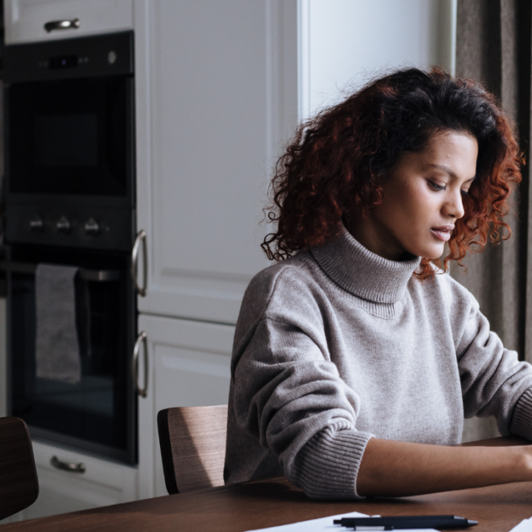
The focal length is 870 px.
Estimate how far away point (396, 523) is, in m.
0.918
